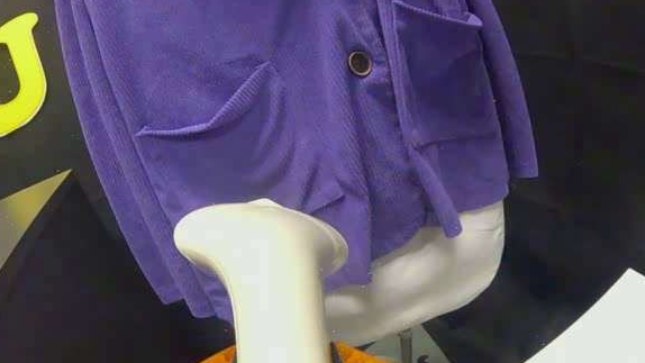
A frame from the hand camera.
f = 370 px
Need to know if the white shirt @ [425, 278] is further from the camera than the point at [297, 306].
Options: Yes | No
Yes
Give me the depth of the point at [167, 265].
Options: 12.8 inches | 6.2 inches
12.8 inches
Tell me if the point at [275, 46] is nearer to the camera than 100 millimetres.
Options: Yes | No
No
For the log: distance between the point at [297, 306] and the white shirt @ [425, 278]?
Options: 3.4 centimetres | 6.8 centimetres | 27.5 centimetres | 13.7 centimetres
27.5 centimetres
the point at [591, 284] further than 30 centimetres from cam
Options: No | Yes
Yes
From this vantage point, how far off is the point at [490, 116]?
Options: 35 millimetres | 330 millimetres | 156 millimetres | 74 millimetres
330 millimetres
